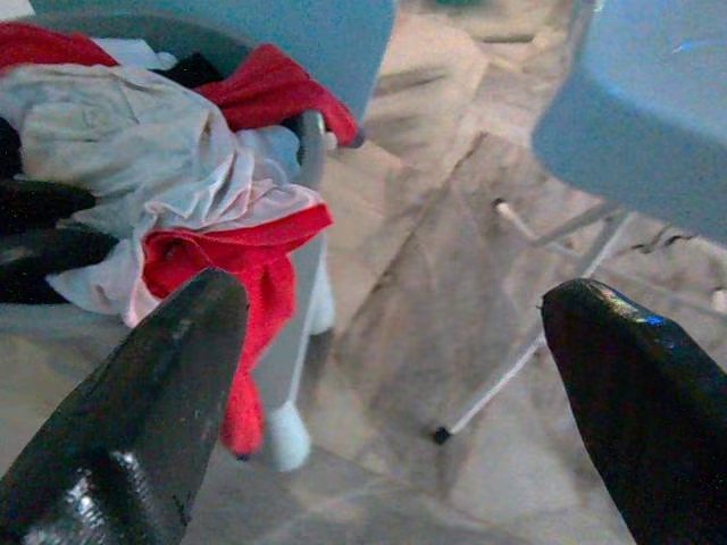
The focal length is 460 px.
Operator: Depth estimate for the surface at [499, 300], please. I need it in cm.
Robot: 98.3 centimeters
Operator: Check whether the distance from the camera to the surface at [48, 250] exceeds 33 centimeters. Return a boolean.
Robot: false
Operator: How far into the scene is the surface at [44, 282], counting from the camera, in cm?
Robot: 25.3 centimeters
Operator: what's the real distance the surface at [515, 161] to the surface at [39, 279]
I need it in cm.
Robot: 115.1 centimeters
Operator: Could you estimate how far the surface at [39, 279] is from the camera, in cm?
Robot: 25.1 centimeters
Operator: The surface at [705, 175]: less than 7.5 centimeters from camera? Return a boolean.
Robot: false
